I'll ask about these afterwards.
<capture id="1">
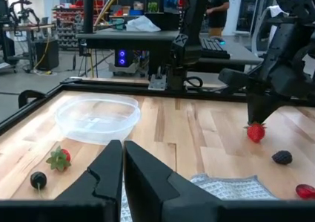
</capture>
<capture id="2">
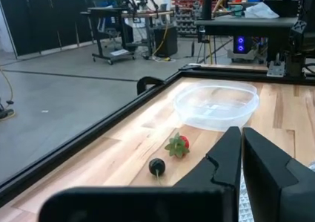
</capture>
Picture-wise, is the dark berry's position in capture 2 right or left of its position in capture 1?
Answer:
right
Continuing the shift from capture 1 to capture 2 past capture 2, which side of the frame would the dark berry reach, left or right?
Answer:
right
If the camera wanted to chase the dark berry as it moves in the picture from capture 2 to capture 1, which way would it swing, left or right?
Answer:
left
